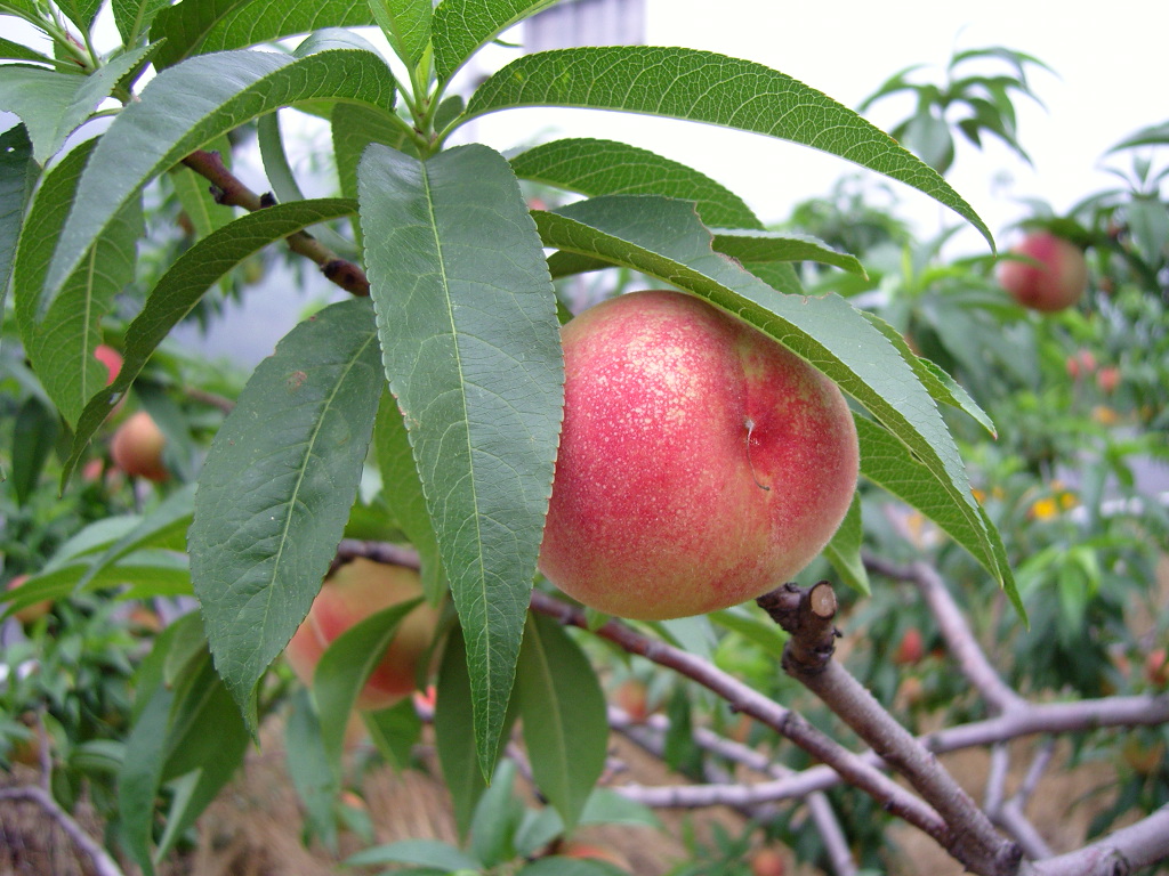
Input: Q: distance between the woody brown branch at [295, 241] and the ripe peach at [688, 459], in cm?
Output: I get 11.1 cm.
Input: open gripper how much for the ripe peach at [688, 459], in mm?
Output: 62 mm, roughly.
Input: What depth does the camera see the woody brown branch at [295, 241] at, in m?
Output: Approximately 0.277 m.
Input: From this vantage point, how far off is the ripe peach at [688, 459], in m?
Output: 0.229 m, roughly.
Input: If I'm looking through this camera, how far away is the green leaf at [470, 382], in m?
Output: The camera is 0.216 m from the green leaf at [470, 382].
